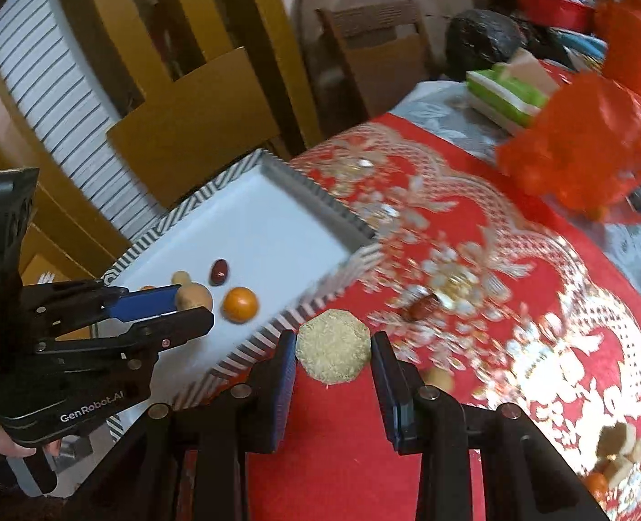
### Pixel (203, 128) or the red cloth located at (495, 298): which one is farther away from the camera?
pixel (203, 128)

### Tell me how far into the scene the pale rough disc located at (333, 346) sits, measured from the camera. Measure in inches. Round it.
4 inches

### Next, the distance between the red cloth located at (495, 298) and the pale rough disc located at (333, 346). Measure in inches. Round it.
7 inches

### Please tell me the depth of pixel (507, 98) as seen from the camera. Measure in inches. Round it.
11 inches

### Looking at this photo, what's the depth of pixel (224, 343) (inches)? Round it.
10 inches

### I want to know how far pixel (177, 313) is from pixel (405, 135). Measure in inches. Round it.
14 inches

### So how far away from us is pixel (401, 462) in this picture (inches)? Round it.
6 inches

